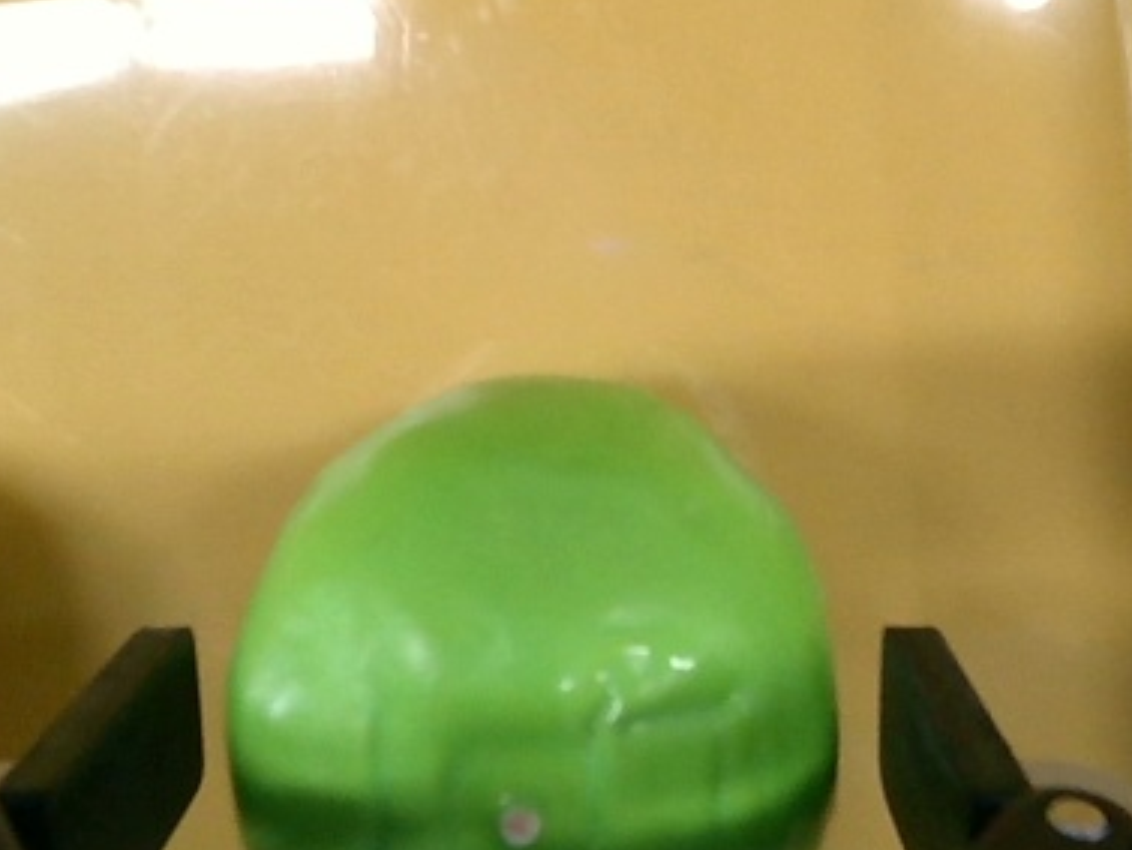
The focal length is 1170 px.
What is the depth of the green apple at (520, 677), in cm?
13.0
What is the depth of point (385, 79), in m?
0.183
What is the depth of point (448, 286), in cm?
18.4
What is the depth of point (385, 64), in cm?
18.2
